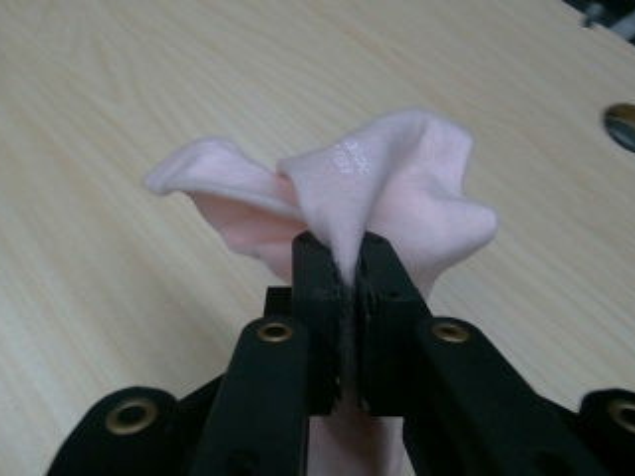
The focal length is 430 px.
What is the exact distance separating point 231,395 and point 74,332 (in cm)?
20.6

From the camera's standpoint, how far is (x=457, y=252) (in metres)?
0.126

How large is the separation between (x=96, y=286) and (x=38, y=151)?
0.346 ft

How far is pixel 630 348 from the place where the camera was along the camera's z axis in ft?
0.832

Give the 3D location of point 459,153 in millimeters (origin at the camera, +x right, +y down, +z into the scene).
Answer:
(44, -27, 138)

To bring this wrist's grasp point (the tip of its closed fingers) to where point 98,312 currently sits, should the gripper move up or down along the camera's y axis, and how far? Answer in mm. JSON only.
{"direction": "down", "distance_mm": 32}

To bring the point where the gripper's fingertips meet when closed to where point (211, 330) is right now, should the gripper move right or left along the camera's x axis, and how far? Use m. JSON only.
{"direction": "left", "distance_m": 0.061}

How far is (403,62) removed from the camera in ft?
1.103

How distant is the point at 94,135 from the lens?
0.908 ft

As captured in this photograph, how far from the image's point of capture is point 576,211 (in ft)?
0.958

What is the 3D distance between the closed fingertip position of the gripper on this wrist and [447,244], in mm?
35

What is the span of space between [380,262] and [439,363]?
1.20 inches

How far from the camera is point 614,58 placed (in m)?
0.364

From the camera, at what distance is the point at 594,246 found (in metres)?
0.281

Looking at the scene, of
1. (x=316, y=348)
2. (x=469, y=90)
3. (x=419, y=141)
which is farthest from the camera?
(x=469, y=90)

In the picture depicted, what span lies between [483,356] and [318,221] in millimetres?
49

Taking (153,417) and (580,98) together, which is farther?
(580,98)

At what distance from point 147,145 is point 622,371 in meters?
0.314

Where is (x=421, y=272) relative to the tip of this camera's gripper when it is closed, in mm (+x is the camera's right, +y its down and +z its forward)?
(26, 2, 15)

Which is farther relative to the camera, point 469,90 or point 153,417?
point 469,90

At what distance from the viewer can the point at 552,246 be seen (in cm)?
27.8

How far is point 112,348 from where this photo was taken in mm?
221

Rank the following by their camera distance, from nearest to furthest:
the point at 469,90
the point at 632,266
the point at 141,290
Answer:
the point at 141,290, the point at 632,266, the point at 469,90

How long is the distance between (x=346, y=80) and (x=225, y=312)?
0.636 feet

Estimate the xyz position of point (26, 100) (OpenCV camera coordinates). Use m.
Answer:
(-0.200, -0.095, 0.285)

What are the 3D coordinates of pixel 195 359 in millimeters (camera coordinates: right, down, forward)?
(-64, 64, 223)

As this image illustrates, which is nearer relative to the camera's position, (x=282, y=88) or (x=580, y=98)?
(x=282, y=88)
